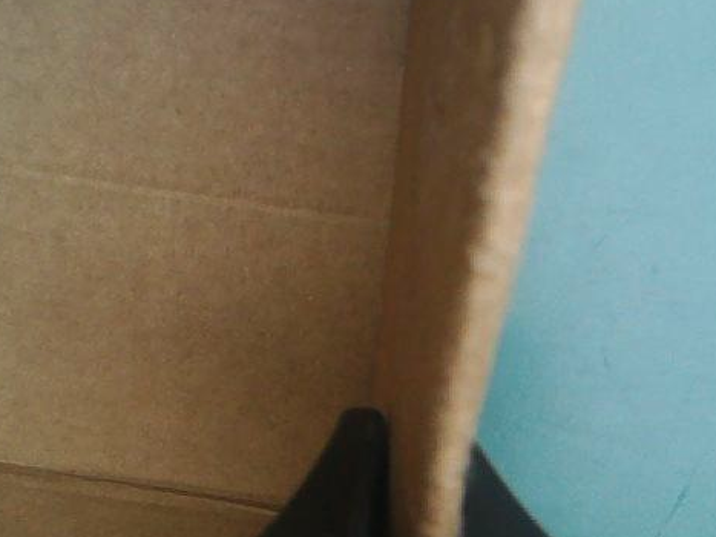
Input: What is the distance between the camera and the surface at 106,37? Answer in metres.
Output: 0.164
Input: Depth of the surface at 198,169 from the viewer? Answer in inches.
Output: 6.6
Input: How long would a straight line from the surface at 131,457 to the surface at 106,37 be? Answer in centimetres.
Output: 9.3
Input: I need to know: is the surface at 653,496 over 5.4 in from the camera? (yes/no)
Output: yes
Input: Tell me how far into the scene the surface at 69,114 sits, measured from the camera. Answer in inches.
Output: 6.6
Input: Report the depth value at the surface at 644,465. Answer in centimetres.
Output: 26.7
